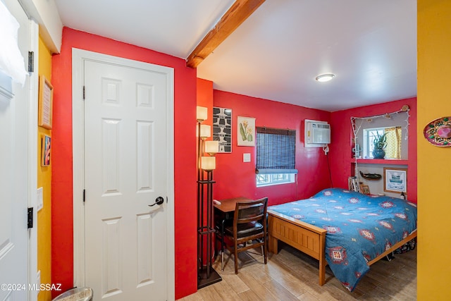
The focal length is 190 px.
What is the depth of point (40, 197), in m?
1.16
